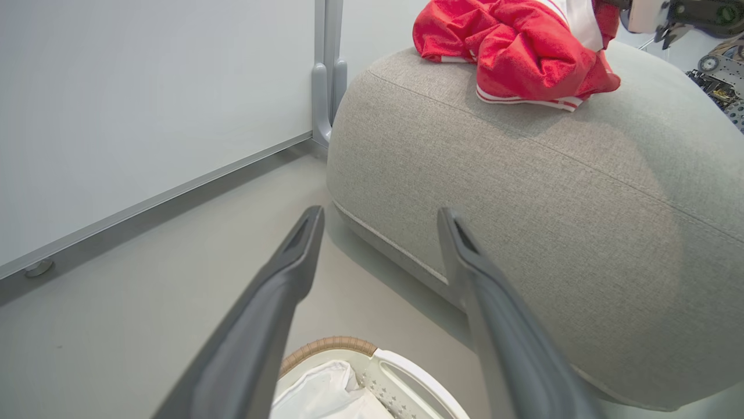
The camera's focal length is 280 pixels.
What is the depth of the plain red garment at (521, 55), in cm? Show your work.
Physical size ≈ 19.0 cm
Opposite edges: (421, 55), (603, 55)
Size in the image = 603 - 421 = 182 px
Depth = focal length × physical size / size in the image = 280 × 19.0 / 182 = 29.2 cm
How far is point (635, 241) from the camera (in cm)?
24.4
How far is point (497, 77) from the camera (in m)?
0.276
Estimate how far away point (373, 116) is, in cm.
36.2
